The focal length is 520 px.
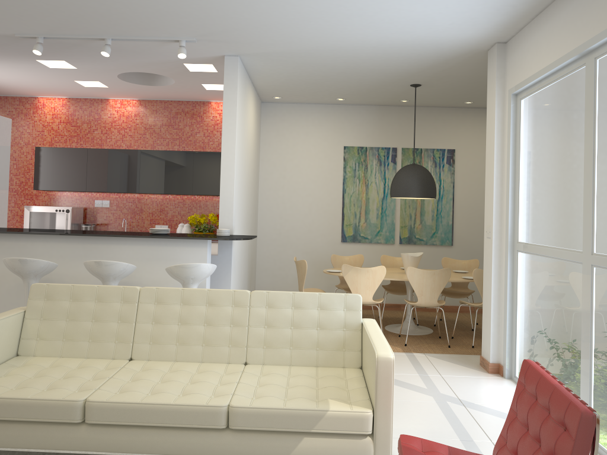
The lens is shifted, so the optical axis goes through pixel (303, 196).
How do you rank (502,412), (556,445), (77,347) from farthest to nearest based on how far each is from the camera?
(502,412), (77,347), (556,445)

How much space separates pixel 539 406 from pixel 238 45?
4.39 m

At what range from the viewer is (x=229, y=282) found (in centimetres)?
573

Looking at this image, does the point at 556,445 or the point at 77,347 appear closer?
the point at 556,445

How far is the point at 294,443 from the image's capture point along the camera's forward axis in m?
2.81

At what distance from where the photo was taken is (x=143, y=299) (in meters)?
3.68

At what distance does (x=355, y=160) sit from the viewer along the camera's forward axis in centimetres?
821

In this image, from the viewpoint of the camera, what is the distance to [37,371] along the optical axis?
3287mm

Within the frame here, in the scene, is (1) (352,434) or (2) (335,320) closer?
(1) (352,434)

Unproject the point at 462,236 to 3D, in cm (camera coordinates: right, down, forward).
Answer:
(247, 62, 816)

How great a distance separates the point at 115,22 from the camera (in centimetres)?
487

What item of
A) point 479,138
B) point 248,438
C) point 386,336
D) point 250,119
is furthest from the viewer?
point 479,138

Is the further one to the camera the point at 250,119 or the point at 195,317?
the point at 250,119

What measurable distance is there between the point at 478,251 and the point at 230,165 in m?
4.41

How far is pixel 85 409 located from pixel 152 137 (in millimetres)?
5950

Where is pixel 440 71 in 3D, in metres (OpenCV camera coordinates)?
(1.62, -1.48, 6.20)

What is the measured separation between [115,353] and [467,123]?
641 centimetres

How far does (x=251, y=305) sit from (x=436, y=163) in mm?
5291

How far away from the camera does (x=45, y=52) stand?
591cm

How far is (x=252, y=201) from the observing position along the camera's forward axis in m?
7.49

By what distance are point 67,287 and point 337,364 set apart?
1975mm

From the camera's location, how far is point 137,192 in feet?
26.0

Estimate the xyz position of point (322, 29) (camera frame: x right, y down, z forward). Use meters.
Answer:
(0.17, -1.56, 4.89)
